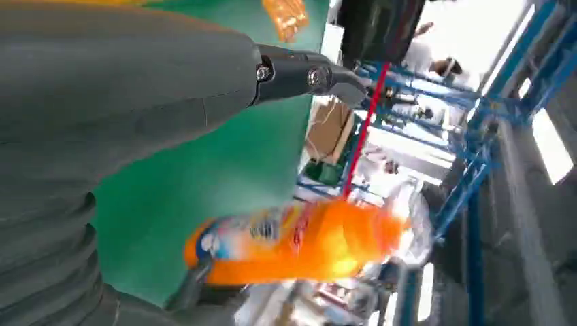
**distance camera point (182, 150)
No need to be exact.**
466 millimetres.

**Point (207, 14): more than 790 millimetres from the lens or not? Return a boolean.**
False

**What is the distance between point (207, 14) and point (182, 150), measured point to point? No need to be exact.**
206 millimetres.

